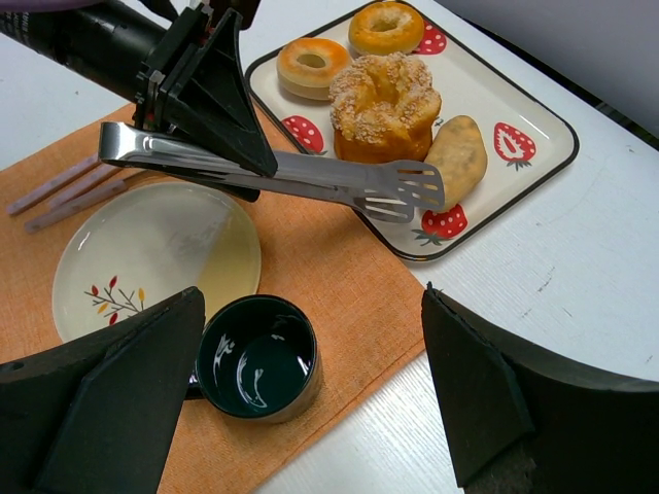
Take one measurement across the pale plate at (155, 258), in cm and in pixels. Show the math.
Real size: about 20.5 cm
Edge pixels: (56, 271), (257, 238)
Apparent size = sqrt((257 - 56)^2 + (271 - 238)^2) = 204 px
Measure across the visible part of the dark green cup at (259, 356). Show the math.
Real size: about 8.8 cm
Edge pixels: (250, 420), (268, 295)
Apparent size = sqrt((268 - 250)^2 + (420 - 295)^2) = 126 px
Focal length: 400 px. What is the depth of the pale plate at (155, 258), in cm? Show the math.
Distance from the camera = focal length * real size / apparent size = 400 * 20.5 / 204 = 40.2 cm
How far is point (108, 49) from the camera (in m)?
0.25
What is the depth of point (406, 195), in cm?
34.6
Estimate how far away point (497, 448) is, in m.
0.08
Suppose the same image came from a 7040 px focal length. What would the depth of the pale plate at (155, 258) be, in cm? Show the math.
Distance from the camera = focal length * real size / apparent size = 7040 * 20.5 / 204 = 707.5 cm
